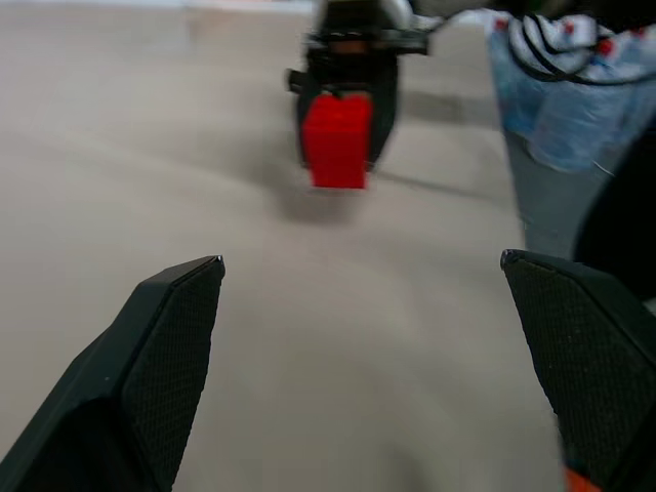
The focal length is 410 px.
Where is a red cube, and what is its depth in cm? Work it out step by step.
Pixel: (337, 138)
Edge pixels: (330, 188), (340, 96)
Size in the image = √((340 - 330)² + (188 - 96)²) = 93 px
Real size ≈ 4.7 cm
Depth = focal length × real size / size in the image = 410 × 4.7 / 93 = 20.7 cm
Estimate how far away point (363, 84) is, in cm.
22.6
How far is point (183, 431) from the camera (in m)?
0.07
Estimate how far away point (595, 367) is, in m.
0.07
